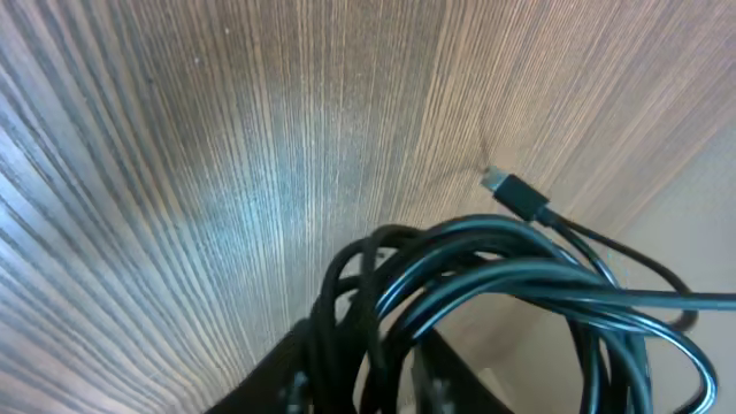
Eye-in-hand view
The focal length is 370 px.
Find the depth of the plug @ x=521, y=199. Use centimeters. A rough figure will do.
From the viewpoint of this photo, the plug @ x=521, y=199 is 26 centimeters away.
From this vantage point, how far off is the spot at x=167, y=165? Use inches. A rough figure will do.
In camera coordinates, the spot at x=167, y=165 has a depth of 6 inches.
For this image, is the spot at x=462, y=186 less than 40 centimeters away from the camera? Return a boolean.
True
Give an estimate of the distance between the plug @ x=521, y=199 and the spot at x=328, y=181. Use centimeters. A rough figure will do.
The spot at x=328, y=181 lies at a distance from the plug @ x=521, y=199 of about 14 centimeters.
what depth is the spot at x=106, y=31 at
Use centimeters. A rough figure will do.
In camera coordinates, the spot at x=106, y=31 has a depth of 11 centimeters.
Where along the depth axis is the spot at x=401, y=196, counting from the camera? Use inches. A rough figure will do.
The distance between the lens and the spot at x=401, y=196 is 10 inches.
